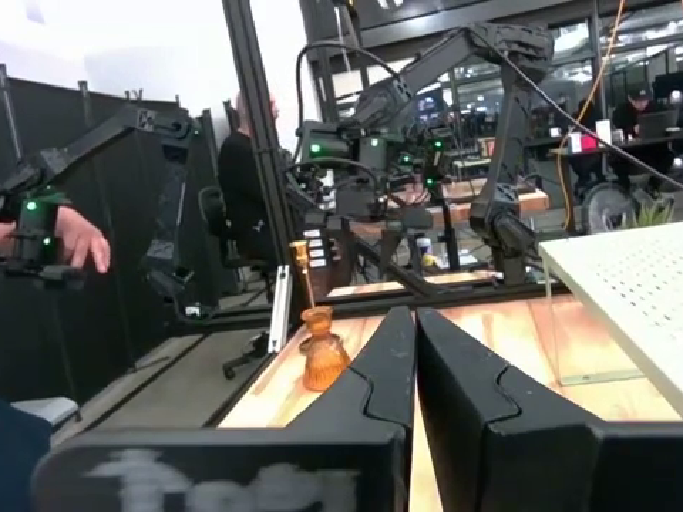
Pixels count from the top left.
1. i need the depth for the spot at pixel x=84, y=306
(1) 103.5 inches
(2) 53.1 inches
1
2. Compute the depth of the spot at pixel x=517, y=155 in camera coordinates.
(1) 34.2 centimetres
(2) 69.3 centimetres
2
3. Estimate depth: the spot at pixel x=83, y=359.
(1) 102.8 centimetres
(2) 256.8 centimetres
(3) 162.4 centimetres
2
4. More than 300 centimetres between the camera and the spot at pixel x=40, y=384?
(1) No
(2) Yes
1
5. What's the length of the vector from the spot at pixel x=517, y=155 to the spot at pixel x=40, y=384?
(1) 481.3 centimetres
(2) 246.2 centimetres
2
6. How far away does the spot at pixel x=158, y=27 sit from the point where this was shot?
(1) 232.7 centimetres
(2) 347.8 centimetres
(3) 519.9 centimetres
2
